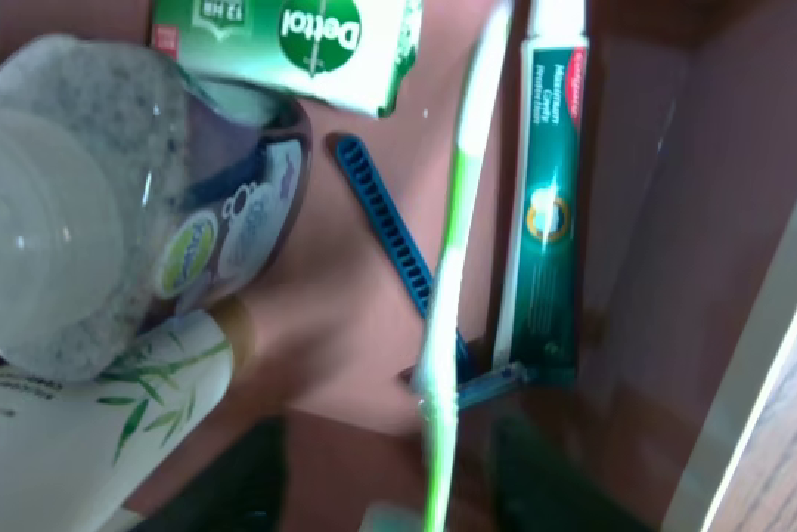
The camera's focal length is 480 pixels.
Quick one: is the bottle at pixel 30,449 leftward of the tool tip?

Yes.

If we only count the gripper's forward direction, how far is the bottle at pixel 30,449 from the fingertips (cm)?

Approx. 0.6 cm.

